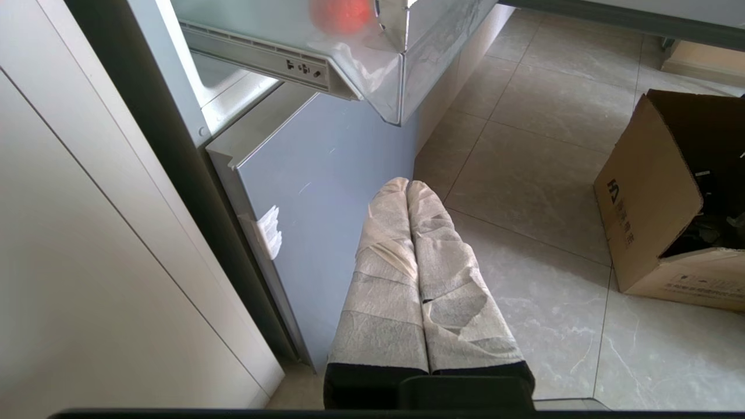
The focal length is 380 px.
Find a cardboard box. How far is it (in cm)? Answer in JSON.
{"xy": [645, 203], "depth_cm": 113.4}
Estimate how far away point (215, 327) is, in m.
0.658
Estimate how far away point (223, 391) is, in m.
0.767
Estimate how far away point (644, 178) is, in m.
1.162
